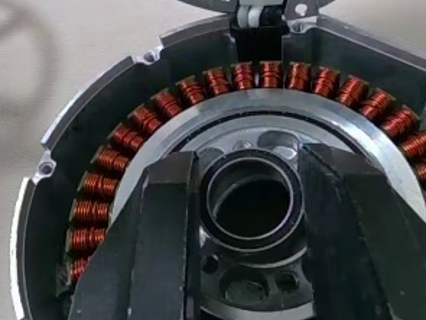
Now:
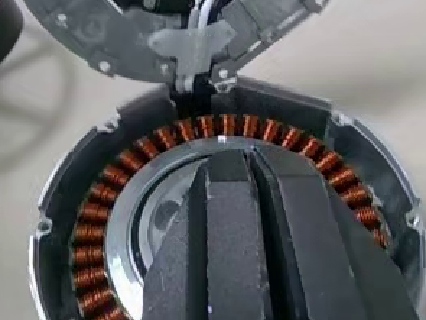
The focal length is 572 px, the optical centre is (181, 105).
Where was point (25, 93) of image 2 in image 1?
out of view
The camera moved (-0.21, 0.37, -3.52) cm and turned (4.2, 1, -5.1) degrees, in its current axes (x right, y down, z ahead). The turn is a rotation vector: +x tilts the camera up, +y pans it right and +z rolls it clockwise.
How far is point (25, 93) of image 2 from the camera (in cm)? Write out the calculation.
In image 1: out of view, so can't triangulate
Depth: about 21.7 cm
